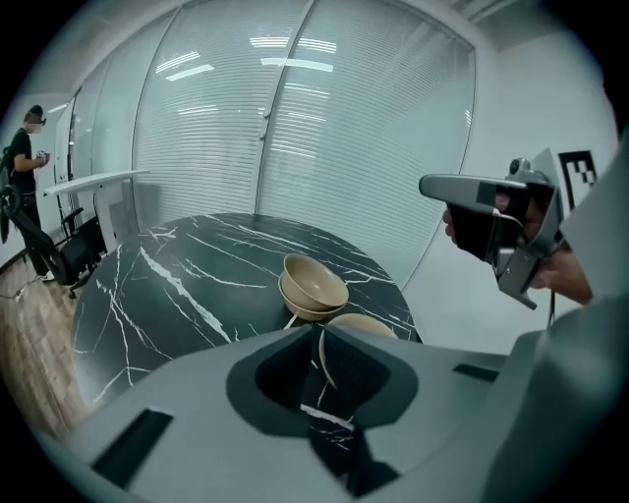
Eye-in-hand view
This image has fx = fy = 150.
Tell me if the point at (222, 219) is nearer to the camera than 1100 mm. True or false?
True
Tell me if the point at (267, 223) is nearer to the camera than 900 mm. True or false?
True
Tell me if the point at (337, 292) is nearer to the camera than 400 mm. True or false?
True
Tell me if the point at (395, 164) is nearer to the camera than 300 mm. True or false?
False
